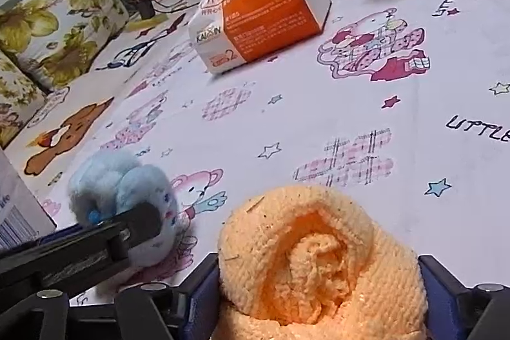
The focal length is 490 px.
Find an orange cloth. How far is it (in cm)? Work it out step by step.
Location: (323, 310)
Endpoints: (224, 295), (423, 286)
Size in pixels = sqrt((423 - 224)^2 + (295 - 286)^2) = 199 px
Physical size ≈ 5.0 cm
Depth = focal length * physical size / size in pixels = 490 * 5.0 / 199 = 12.3 cm
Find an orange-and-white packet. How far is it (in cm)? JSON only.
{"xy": [273, 4], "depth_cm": 34.4}
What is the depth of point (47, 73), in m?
1.04
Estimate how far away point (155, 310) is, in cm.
8.6
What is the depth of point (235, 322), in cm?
11.4
